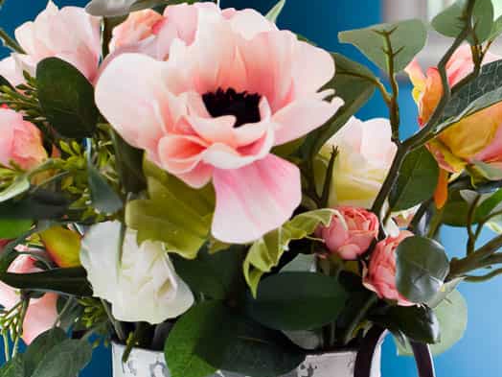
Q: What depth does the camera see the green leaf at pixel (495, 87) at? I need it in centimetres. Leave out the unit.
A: 109.0
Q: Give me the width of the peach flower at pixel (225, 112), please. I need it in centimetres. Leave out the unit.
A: 9.3
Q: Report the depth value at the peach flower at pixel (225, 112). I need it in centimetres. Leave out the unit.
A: 100.2
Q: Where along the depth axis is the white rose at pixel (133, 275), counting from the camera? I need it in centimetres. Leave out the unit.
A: 101.0
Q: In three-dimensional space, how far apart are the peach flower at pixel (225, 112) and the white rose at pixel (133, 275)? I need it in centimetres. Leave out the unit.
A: 8.7
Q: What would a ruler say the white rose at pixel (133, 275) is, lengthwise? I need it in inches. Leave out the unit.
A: 2.3
